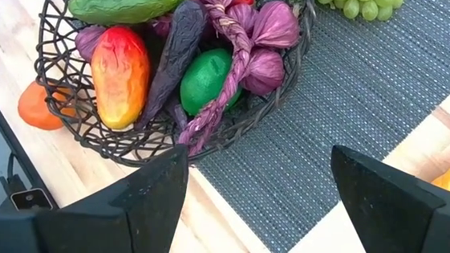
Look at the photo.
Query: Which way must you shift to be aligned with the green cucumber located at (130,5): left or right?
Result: Left.
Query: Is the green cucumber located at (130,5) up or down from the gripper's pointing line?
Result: Up.
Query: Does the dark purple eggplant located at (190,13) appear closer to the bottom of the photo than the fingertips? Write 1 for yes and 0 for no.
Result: 0.
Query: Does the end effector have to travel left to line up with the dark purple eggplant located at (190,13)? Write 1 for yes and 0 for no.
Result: 1
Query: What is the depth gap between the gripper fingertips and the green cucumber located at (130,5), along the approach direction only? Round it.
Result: Around 20 cm.
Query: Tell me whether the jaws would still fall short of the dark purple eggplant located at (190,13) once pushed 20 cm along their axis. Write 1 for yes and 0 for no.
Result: 0
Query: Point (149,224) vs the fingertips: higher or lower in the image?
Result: Lower.
